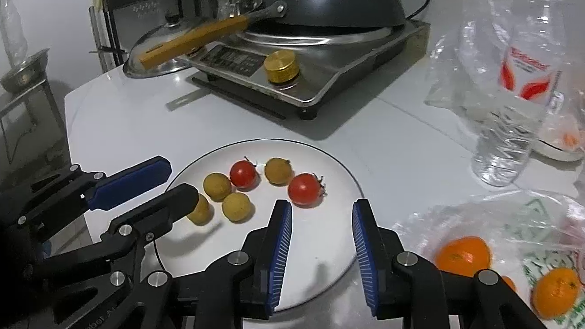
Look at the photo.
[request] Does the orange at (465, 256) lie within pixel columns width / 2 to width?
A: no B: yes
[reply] B
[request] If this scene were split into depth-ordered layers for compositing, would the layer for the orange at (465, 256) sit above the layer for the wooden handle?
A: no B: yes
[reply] B
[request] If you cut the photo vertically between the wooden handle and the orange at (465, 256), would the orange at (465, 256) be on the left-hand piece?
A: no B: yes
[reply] A
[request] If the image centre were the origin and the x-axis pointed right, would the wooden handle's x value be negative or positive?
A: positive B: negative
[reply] B
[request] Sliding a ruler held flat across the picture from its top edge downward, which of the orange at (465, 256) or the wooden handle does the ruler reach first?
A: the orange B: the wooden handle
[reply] B
